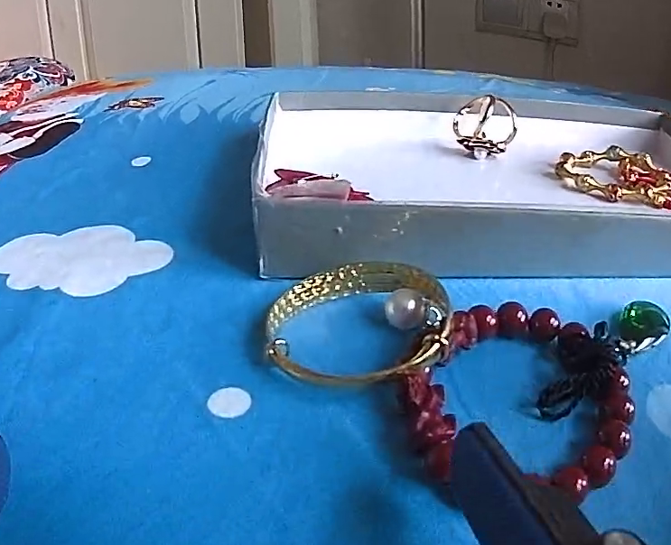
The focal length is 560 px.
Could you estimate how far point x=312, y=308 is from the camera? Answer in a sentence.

The estimated depth of point x=312, y=308 from the camera is 20.1 centimetres.

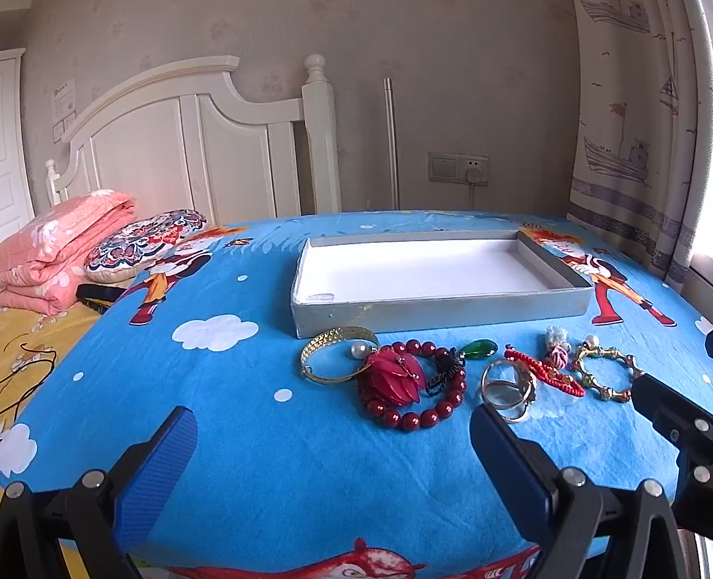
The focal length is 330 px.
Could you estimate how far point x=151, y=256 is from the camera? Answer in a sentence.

The estimated depth of point x=151, y=256 from the camera is 67.0 centimetres.

